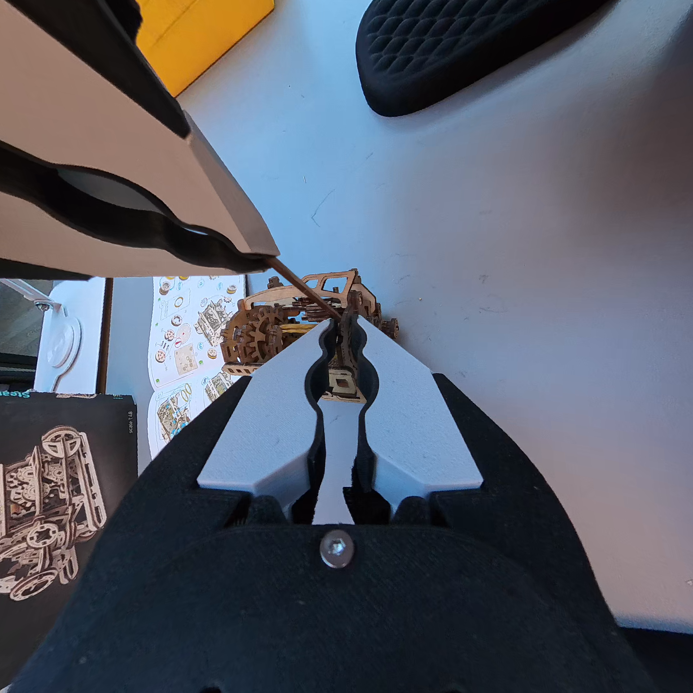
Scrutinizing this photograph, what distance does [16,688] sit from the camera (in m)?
0.040

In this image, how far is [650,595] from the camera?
130mm

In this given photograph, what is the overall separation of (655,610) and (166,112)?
25.6cm

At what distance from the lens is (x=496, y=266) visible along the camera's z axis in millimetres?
184

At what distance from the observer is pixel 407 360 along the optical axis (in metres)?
0.103

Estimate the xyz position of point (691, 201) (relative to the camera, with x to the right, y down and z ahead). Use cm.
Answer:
(17.6, -7.4, 14.8)

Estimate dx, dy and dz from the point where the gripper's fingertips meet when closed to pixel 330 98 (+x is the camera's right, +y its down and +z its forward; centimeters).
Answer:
(-1.5, -22.1, 12.3)

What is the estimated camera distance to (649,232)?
15.4 cm

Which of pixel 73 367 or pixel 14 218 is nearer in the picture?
pixel 14 218

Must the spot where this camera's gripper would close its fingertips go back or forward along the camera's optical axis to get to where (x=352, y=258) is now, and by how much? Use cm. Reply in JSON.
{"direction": "forward", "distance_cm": 8.0}

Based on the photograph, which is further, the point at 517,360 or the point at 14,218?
the point at 517,360

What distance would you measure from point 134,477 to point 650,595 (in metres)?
0.387

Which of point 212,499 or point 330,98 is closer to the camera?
point 212,499

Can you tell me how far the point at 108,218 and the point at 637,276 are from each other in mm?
236

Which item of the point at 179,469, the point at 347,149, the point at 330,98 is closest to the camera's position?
the point at 179,469

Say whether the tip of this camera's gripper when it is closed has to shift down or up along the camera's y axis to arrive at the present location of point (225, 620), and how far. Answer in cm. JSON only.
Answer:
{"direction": "down", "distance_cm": 5.4}

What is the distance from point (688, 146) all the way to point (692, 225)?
4.5 cm

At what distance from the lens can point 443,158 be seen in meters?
0.213

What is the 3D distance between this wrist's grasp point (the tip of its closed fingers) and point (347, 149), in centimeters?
18.8

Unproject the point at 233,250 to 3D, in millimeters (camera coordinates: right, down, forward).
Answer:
(-43, -37, 112)

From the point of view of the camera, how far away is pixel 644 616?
13.0cm

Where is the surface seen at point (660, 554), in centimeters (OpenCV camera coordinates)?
(14.2, 9.4, 13.1)

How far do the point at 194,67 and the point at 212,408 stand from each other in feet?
1.660

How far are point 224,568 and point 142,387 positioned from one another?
34.4 cm

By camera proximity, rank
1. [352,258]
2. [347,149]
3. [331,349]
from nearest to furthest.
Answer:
[331,349], [352,258], [347,149]

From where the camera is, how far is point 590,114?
17.6 cm

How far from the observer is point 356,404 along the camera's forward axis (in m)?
0.209
